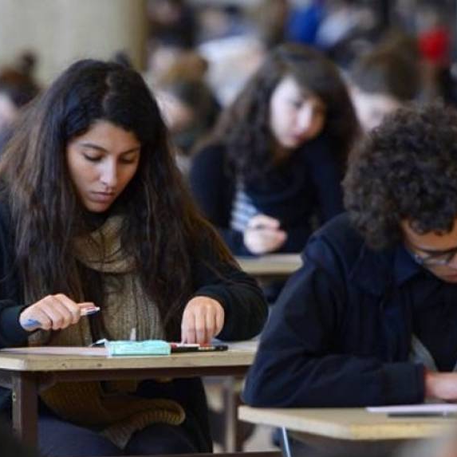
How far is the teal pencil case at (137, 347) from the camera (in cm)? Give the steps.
Edges: (105, 349), (170, 347)
Real span ≈ 14.2 cm
Span in pixels = sqrt((170 - 105)^2 + (349 - 347)^2) = 65 px
Focal length ≈ 3300 px
Depth = focal length * real span / span in pixels = 3300 * 14.2 / 65 = 720.9 cm
